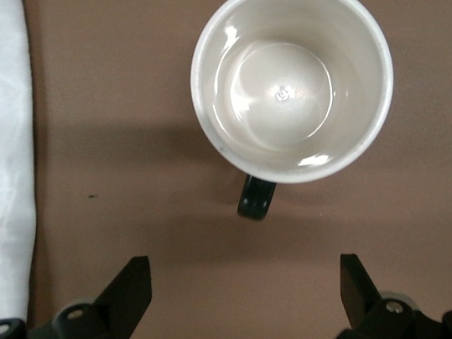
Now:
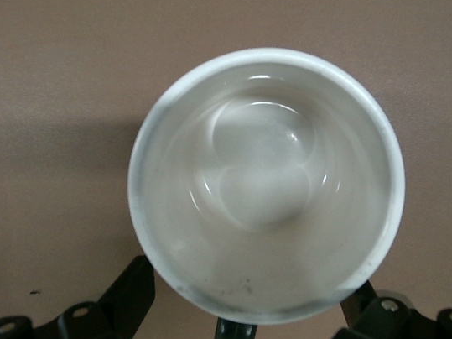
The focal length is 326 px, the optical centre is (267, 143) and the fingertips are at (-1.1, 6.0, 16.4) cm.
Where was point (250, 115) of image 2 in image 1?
[270, 54]
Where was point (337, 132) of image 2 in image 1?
[342, 64]
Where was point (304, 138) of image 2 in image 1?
[316, 74]
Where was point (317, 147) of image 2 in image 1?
[326, 81]
